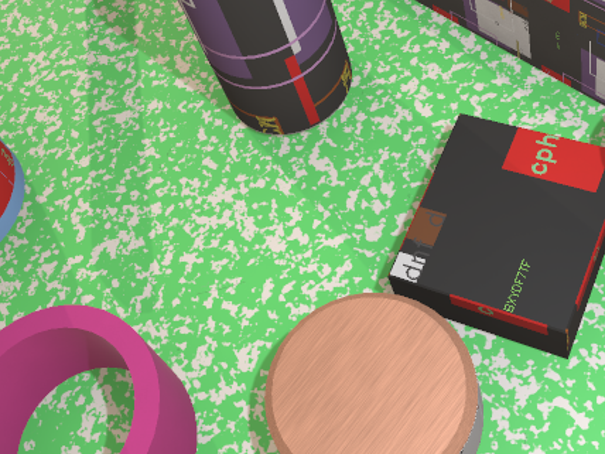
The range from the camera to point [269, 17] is 43.0 centimeters.
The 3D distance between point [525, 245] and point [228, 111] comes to 18.2 centimeters.
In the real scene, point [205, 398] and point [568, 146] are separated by 19.4 centimeters, point to point.
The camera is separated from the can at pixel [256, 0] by 41.9 centimeters.
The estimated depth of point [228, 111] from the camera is 52.7 centimeters.
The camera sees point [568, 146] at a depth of 43.8 centimeters.
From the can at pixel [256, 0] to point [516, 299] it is 16.3 centimeters.
